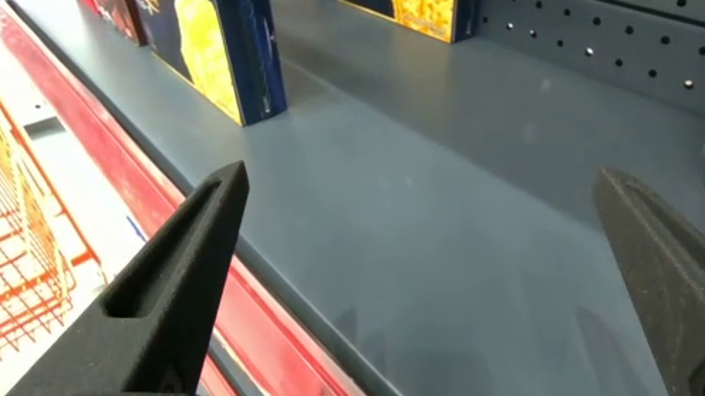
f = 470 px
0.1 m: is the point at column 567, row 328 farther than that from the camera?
yep
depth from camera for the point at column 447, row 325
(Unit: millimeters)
about 204 mm
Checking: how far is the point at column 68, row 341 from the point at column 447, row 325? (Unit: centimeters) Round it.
about 16 cm
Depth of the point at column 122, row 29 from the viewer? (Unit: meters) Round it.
about 0.44 m
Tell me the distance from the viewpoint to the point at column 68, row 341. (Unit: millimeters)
about 76 mm
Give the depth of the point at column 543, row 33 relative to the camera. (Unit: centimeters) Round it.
about 40 cm
